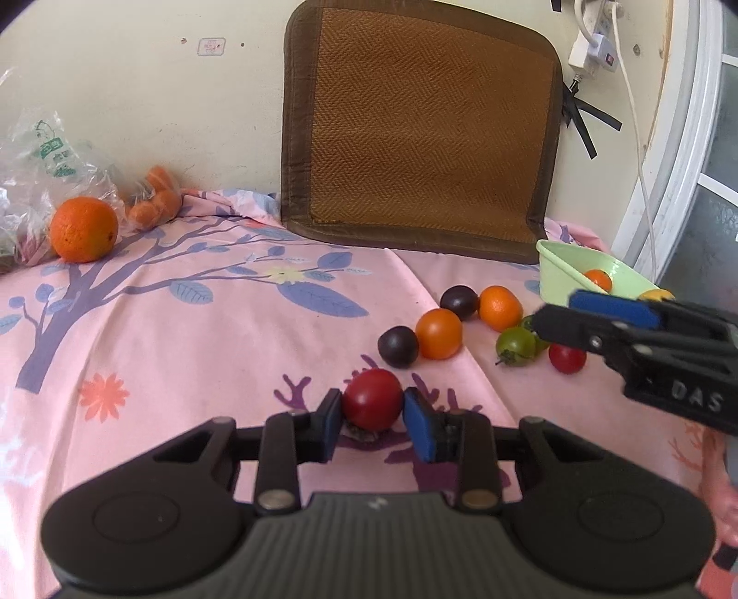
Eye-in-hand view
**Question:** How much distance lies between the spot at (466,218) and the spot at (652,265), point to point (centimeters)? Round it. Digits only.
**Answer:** 33

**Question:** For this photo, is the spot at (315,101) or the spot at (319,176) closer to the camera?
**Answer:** spot at (315,101)

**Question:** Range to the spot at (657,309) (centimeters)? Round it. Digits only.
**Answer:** 14

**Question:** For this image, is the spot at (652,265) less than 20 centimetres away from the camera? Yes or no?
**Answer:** no

